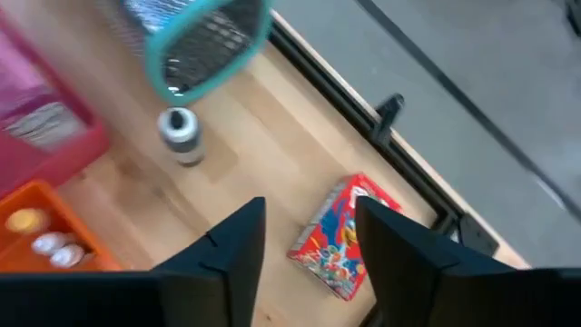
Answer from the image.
- Could you estimate how far the surface at (321,172) is from the camera (cm)? Digits only.
= 36.8
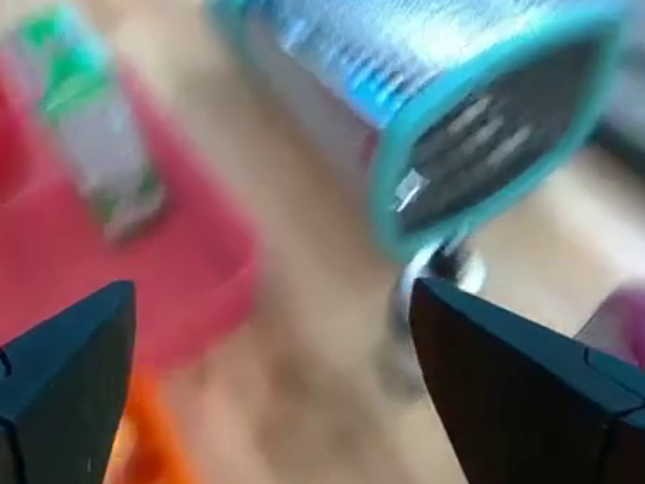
- Could you estimate how far the surface at (505,367) is from the camera (cm)? Digits only.
= 8.4
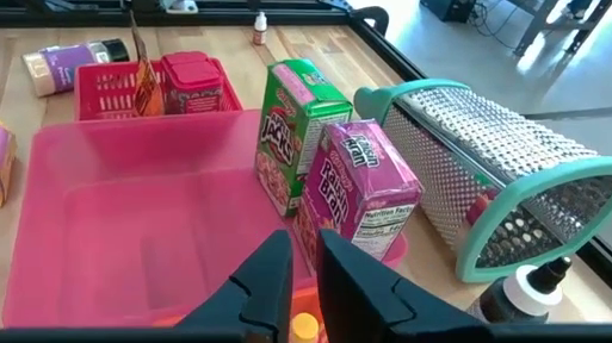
- Could you estimate how far the surface at (405,210) is from the camera (cm)? Digits only.
= 24.7
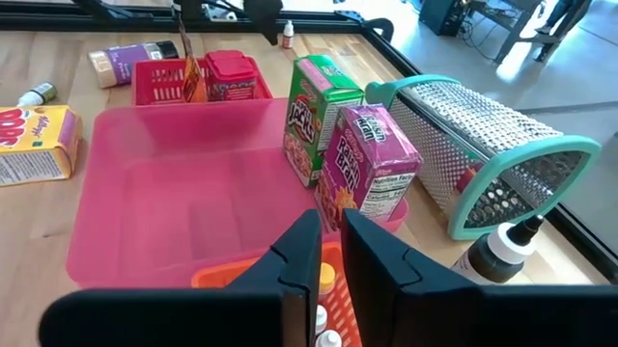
- Could you estimate how far the surface at (531,112) is from the camera (cm)? Digits only.
= 230.8
